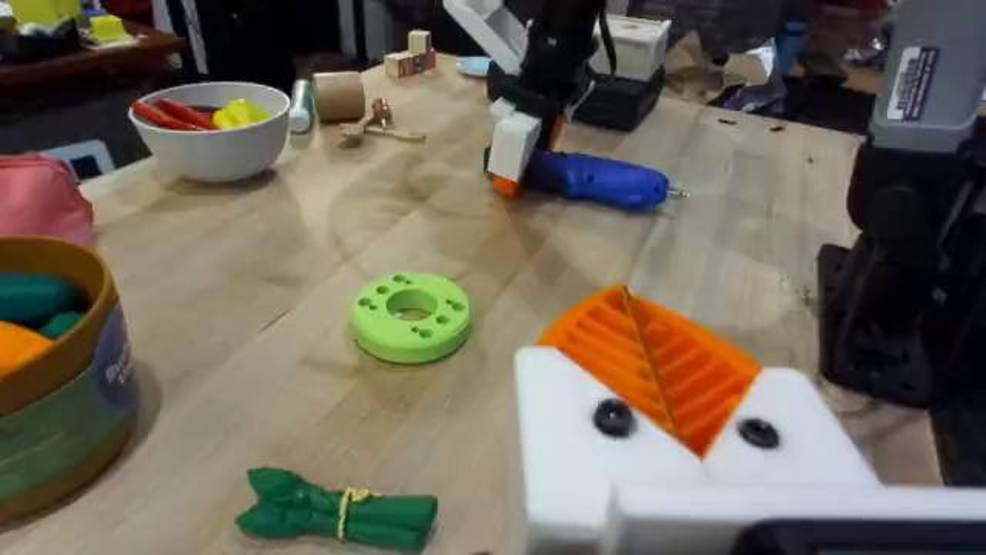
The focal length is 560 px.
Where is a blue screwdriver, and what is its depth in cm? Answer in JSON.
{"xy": [600, 182], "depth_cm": 58.2}
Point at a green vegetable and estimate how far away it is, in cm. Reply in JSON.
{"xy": [341, 509], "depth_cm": 28.4}
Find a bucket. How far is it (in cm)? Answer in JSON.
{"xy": [70, 417], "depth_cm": 27.4}
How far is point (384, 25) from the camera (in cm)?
261.2
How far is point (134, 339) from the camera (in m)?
0.399
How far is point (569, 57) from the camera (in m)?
0.507
